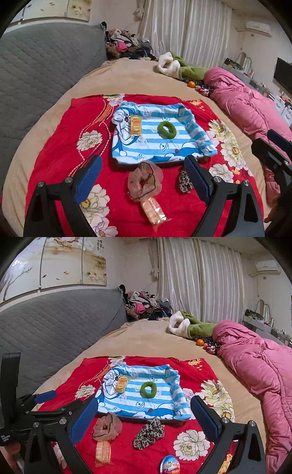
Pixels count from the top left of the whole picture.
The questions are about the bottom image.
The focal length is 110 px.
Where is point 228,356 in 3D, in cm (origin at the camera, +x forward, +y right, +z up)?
(54.5, 50.9, 4.8)

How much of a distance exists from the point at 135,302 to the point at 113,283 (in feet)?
1.912

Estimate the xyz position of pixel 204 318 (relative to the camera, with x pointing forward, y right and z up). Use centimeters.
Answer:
(217.9, 138.4, 106.1)

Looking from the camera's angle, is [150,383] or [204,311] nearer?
[150,383]

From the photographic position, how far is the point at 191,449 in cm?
23.2

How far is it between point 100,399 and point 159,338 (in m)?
0.741

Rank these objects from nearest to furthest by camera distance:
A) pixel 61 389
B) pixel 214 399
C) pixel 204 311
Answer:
pixel 214 399
pixel 61 389
pixel 204 311

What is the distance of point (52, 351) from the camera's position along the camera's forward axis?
1.933ft

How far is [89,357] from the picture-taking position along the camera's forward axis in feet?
2.465

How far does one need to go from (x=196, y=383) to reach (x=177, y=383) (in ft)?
0.368

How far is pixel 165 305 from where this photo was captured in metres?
2.116

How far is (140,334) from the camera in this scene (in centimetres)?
108.1

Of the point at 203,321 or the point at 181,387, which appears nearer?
the point at 181,387

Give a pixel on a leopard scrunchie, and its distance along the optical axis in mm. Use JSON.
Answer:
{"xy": [148, 433], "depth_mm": 268}

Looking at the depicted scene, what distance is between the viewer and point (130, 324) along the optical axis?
1548 mm

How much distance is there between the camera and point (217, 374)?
1.702ft

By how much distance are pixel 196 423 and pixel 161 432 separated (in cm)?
12.2

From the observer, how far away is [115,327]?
1388mm
